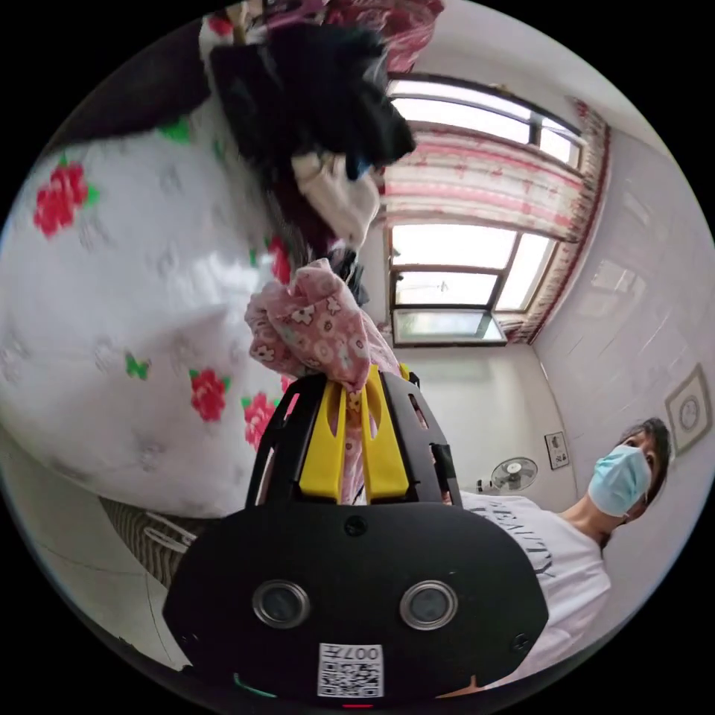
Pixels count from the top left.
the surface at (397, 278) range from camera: 233 centimeters
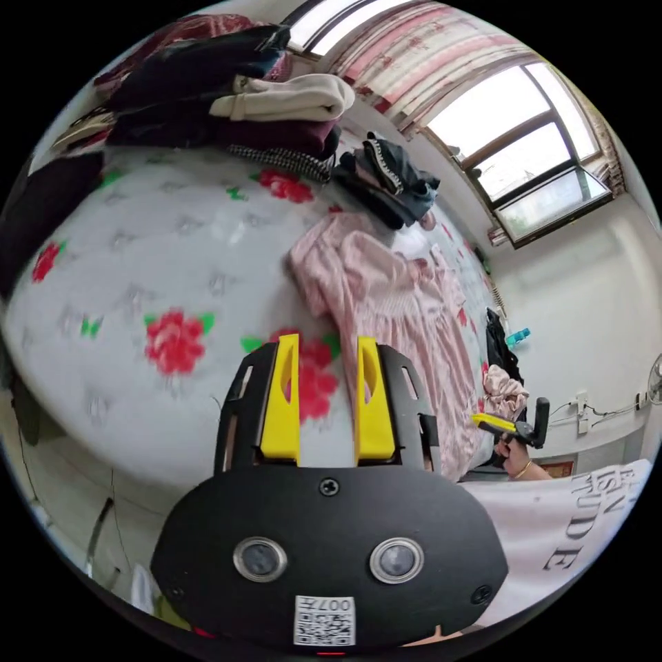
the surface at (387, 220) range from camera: 56 centimeters
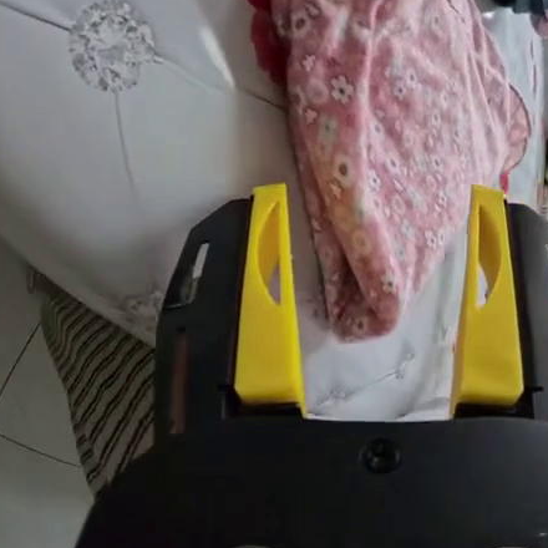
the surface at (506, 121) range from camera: 34 centimeters
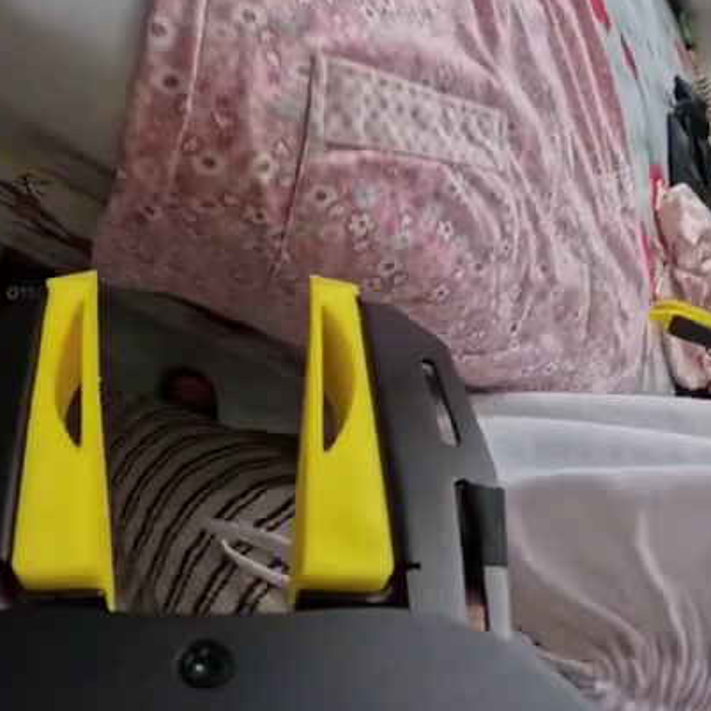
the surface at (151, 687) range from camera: 5 centimeters
